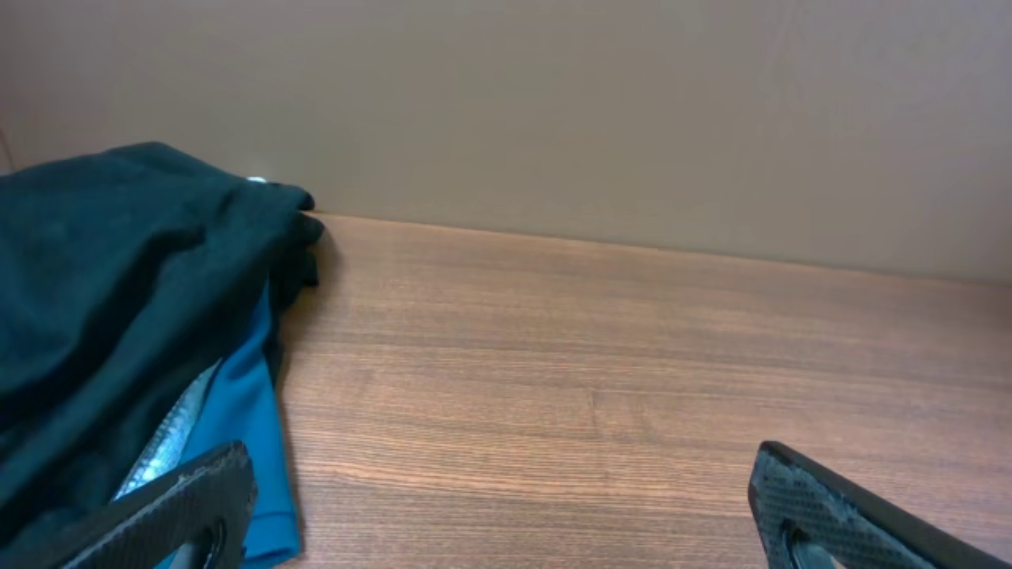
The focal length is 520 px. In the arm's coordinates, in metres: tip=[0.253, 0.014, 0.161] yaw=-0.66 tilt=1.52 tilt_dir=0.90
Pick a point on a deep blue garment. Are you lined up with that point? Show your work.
Deep blue garment: at (241, 405)
Where the gripper would land if it went straight down: below the picture
Gap right in the picture ≈ -0.140 m
Gap up in the picture ≈ 0.164 m
Picture right, in the arm's axes = (cos(yaw), sin(yaw)) = (cos(-0.66), sin(-0.66)) = (0.790, -0.613)
Picture up, in the arm's axes = (-sin(yaw), cos(yaw)) = (0.613, 0.790)
Move = gap right × picture right + gap up × picture up = -0.140 × (0.790, -0.613) + 0.164 × (0.613, 0.790) = (-0.010, 0.215) m
New position = tip + move = (0.253, 0.014) + (-0.010, 0.215) = (0.243, 0.229) m
Length of the move = √((-0.010)² + 0.215²) = 0.215 m
Lined up (within 0.02 m)? 0.215 ≥ 0.02, so no
